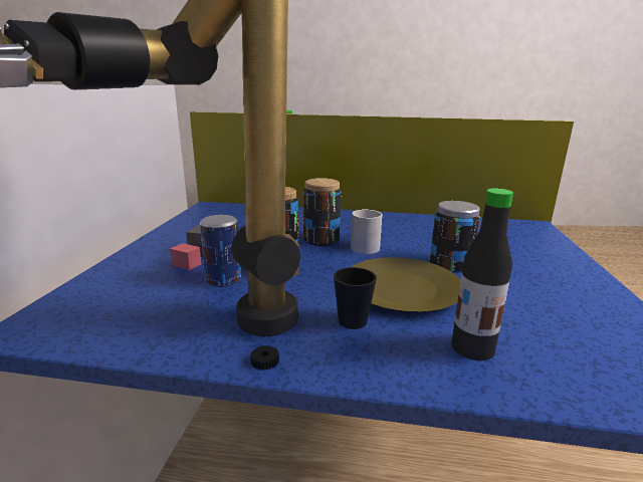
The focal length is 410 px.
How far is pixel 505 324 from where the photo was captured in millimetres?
643

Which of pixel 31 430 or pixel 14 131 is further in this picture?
pixel 31 430

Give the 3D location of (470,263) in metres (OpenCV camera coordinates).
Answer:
(0.193, 0.029, 0.525)

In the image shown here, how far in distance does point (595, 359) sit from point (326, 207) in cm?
56.1

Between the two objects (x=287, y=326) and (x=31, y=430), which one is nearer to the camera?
(x=287, y=326)

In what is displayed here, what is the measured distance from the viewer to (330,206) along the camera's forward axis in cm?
91.2

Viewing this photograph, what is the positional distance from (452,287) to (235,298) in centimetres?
38.8

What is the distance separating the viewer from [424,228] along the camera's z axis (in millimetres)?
1077

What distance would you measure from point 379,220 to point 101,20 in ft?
2.019

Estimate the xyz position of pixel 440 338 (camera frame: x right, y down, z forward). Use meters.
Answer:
(0.177, 0.146, 0.605)

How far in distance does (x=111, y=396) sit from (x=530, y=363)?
3.090 feet

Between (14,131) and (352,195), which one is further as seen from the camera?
(352,195)

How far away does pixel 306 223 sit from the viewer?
0.940 m

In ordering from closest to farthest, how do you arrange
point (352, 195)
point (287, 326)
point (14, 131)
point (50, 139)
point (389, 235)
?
point (287, 326) → point (14, 131) → point (50, 139) → point (389, 235) → point (352, 195)

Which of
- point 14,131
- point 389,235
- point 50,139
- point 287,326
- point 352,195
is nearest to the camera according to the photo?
point 287,326

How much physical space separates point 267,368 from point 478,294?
0.955 ft

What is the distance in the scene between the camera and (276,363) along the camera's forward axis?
543 millimetres

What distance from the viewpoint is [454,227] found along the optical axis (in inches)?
30.89

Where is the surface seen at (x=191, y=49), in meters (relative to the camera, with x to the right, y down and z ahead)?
(-0.161, -0.237, 0.502)

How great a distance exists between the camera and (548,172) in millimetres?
1115

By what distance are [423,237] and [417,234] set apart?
0.078 feet

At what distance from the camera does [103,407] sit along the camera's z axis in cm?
97.3

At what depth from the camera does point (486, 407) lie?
47.7 centimetres
